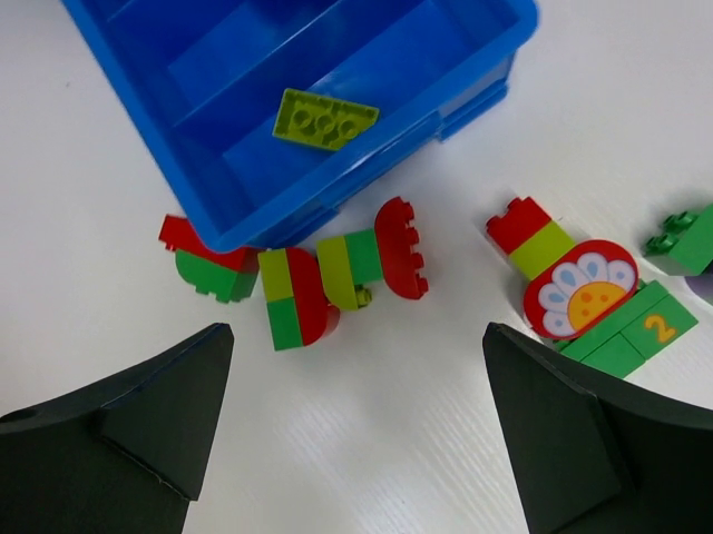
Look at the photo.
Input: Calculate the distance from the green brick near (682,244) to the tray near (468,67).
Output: 149mm
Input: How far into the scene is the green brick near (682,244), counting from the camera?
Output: 233mm
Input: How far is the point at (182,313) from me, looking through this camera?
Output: 322mm
